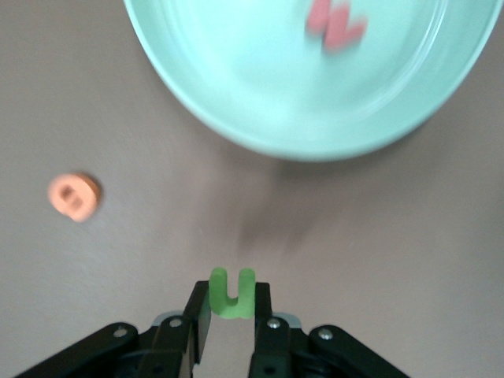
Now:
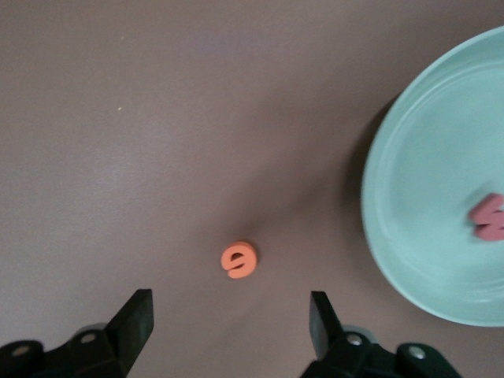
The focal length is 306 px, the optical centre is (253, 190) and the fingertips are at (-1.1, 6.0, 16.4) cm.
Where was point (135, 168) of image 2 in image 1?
out of view
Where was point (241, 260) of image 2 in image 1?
[75, 196]
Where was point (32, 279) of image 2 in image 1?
out of view
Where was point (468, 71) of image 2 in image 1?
out of view
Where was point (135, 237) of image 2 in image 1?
out of view
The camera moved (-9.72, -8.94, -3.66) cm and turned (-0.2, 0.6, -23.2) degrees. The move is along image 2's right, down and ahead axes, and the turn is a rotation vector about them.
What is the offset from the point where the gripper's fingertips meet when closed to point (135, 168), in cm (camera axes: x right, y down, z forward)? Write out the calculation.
Match in image 1: out of view, so can't triangulate
Depth ≈ 21.6 cm
Right of the camera = (x − centre x) × depth / focal length = (135 − 253) × 21.6 / 306 = -8.3 cm
Down from the camera = (y − centre y) × depth / focal length = (168 − 190) × 21.6 / 306 = -1.6 cm
Offset = (right, down, depth) − fingertips = (-8.3, -1.6, 21.6) − (-1.1, 6.0, 16.4) = (-7.2, -7.6, 5.2) cm
Would closing now pinch that exact spot? no
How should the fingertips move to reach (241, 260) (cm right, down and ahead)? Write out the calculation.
Match in image 1: (75, 196)
Lens distortion: small
Corrected for the turn = (75, 196) rotated by (0.2, -0.6, 23.2) degrees = (83, 123)
Disparity in x = 83 − 241 = -158 px
Pixels from centre = 83 − 253 = -170 px
Depth = (focal length × move right − pixels from centre × move ahead) / disparity = (306 × (-9.72) − (-170) × (-3.66)) / (-158) = (-2974.32 − 622.2) / (-158) = -3596.52 / (-158) = 22.8 cm
Right of the camera = (x − centre x) × depth / focal length = (241 − 253) × 22.8 / 306 = -0.9 cm
Down from the camera = (y − centre y) × depth / focal length = (260 − 190) × 22.8 / 306 = 5.2 cm
Offset = (right, down, depth) − fingertips = (-0.9, 5.2, 22.8) − (-1.1, 6.0, 16.4) = (0.2, -0.8, 6.4) cm
Would closing now pinch that exact spot? no
